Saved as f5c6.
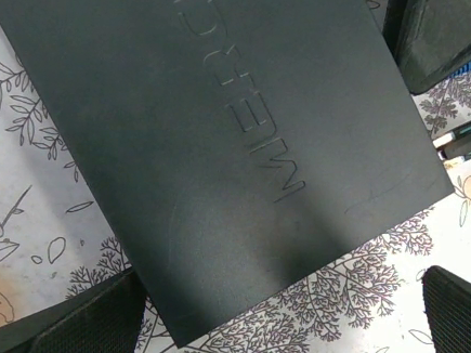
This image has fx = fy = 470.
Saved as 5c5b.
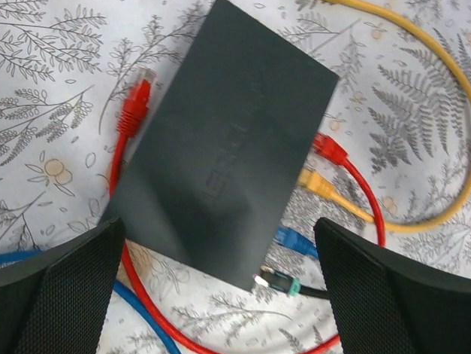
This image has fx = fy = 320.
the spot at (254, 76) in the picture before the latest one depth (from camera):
140 mm
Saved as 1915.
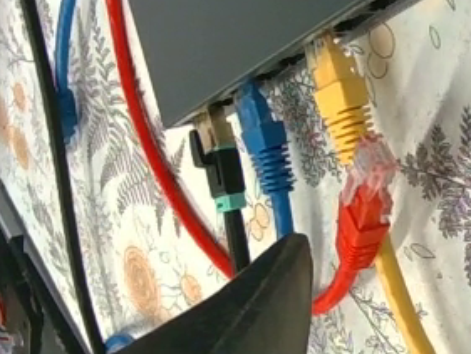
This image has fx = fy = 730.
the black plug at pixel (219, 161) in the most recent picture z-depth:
255 mm
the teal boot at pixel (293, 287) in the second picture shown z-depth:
213 mm
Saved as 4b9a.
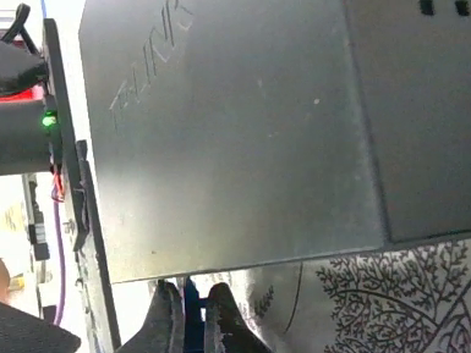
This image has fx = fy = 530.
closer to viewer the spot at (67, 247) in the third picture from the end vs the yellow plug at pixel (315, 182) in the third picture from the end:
the spot at (67, 247) in the third picture from the end
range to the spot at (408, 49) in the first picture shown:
143 mm
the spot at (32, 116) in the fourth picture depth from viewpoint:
433 mm
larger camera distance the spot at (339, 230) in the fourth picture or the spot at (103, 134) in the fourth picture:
the spot at (103, 134) in the fourth picture
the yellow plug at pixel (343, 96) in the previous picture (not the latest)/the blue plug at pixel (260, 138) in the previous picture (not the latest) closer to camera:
the yellow plug
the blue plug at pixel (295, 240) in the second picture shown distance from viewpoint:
218 mm
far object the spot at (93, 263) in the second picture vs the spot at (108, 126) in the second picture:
the spot at (108, 126) in the second picture
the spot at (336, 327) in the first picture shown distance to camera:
162 mm
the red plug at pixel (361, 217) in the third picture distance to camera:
196 mm
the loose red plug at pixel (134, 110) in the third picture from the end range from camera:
197 mm
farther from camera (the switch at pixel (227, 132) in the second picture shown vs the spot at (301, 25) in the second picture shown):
the spot at (301, 25) in the second picture shown
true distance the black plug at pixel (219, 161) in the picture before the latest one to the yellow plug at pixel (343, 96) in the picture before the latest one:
75 mm
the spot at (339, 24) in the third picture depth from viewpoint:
182 mm
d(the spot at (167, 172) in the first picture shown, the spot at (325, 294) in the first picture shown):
72 mm
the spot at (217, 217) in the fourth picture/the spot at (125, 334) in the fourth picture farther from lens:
the spot at (125, 334) in the fourth picture
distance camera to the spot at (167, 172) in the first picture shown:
134 mm
